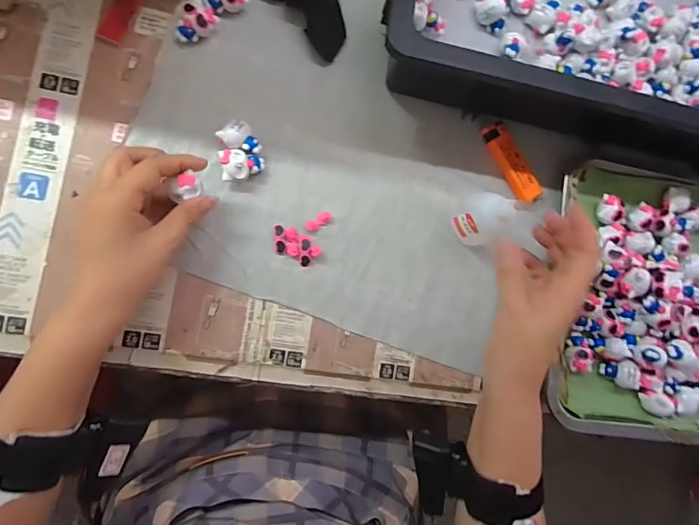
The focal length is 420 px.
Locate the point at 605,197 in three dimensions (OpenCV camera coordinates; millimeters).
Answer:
(245, -62, 405)

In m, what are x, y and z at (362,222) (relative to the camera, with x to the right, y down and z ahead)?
(0.012, -0.035, 0.376)

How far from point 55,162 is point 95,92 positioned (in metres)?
0.066

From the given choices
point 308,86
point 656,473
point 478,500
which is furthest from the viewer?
point 656,473

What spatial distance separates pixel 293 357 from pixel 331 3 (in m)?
0.309

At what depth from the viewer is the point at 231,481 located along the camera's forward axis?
368mm

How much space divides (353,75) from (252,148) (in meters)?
0.117

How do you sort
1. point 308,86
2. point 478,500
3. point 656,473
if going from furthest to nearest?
point 656,473 → point 308,86 → point 478,500

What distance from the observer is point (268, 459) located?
38.9cm

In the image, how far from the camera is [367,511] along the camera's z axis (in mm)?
393

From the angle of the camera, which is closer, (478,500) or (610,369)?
(478,500)

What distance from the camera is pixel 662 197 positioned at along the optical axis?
42.3 centimetres

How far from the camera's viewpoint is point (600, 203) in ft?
1.341

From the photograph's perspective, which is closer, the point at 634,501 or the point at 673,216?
the point at 673,216

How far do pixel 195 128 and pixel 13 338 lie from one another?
8.38 inches

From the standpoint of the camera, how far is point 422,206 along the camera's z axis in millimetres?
385

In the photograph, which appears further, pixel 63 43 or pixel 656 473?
pixel 656 473

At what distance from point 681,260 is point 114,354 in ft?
1.708

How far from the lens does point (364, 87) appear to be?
384mm

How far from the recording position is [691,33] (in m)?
0.419

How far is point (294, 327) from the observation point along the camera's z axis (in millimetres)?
358

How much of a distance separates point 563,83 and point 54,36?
0.404 m

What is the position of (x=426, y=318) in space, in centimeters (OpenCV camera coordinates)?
(6.9, 5.0, 38.0)
